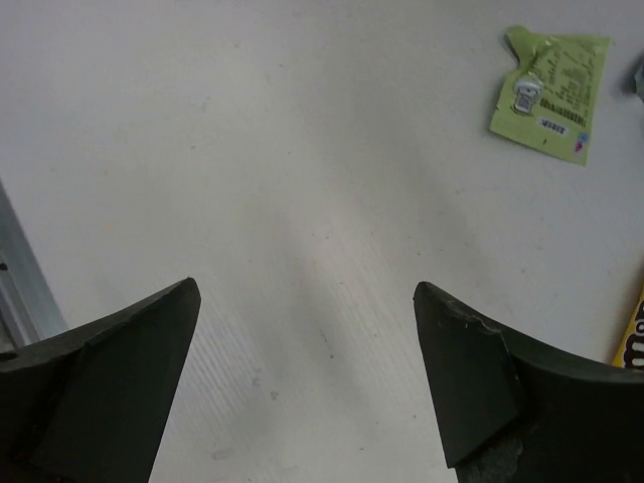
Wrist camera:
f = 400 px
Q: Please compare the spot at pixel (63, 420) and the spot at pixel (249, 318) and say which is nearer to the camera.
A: Pretty sure it's the spot at pixel (63, 420).
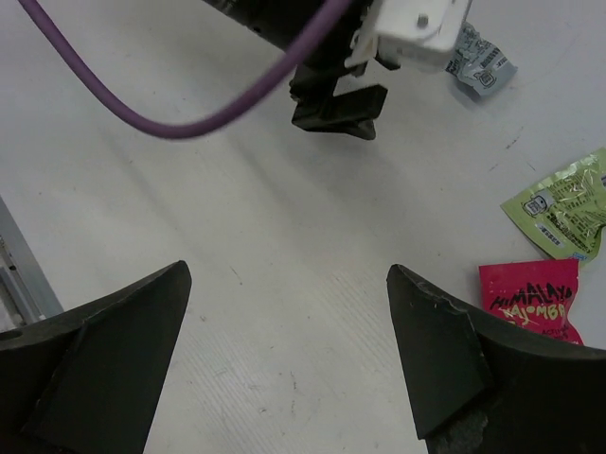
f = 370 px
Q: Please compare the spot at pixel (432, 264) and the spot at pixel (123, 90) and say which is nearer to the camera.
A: Pretty sure it's the spot at pixel (432, 264).
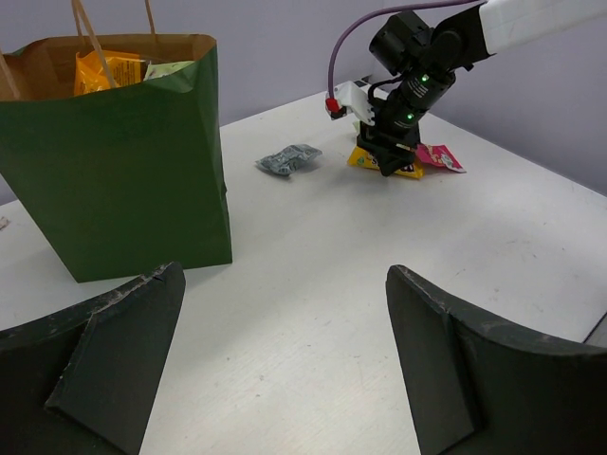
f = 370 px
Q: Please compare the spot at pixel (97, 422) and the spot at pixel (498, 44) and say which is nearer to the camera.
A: Pretty sure it's the spot at pixel (97, 422).
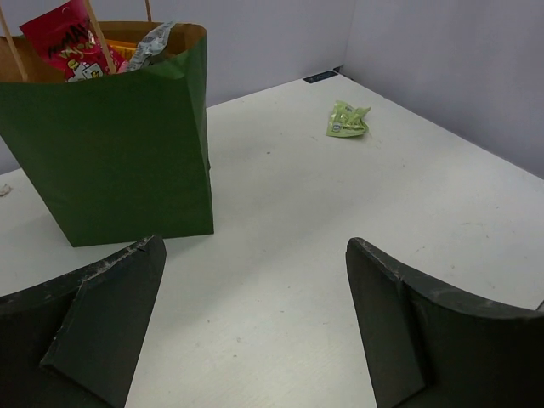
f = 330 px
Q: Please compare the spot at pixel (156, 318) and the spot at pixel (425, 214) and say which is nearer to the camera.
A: Pretty sure it's the spot at pixel (156, 318).
